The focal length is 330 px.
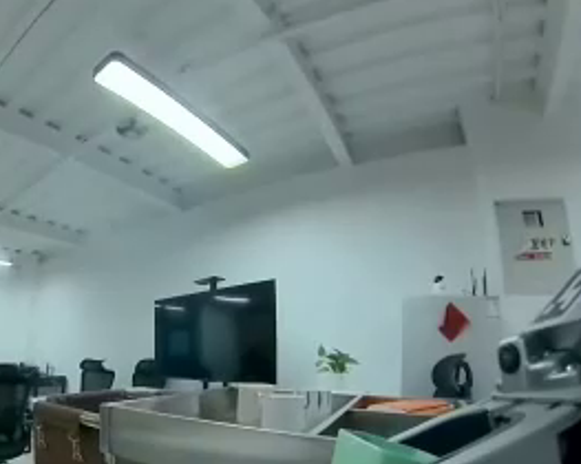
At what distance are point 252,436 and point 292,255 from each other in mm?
2580

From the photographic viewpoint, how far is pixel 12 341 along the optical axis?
345.8 cm

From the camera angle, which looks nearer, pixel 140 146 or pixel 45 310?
pixel 140 146

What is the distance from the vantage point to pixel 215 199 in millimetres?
3403

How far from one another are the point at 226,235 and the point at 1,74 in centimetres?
223.3

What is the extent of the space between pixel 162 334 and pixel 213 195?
1.495 metres

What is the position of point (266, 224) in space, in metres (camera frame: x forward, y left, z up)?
(3.095, 0.209, 0.070)

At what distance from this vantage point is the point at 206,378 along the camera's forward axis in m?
2.273

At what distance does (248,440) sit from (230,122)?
257.1cm

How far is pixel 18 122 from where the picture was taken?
1.947 m

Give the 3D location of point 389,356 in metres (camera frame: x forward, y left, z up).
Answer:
(2.388, -0.749, -0.837)

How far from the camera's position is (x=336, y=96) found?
2.509 metres

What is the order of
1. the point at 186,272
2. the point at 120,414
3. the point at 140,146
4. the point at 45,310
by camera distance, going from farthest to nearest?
the point at 45,310, the point at 186,272, the point at 140,146, the point at 120,414

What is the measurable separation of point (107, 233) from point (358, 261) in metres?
3.073

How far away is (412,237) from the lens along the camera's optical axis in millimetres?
2612

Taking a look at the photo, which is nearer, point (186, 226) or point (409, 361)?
point (409, 361)

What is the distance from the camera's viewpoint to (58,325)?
3825mm

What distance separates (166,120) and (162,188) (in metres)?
1.516

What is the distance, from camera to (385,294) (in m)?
2.547

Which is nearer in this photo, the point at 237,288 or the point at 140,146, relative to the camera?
the point at 237,288

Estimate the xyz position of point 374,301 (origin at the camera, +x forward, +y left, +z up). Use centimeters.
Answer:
(255.8, -62.8, -48.2)

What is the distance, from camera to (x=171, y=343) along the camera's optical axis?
2.544m

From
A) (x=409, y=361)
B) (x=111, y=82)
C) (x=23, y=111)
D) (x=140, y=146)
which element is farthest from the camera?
(x=140, y=146)
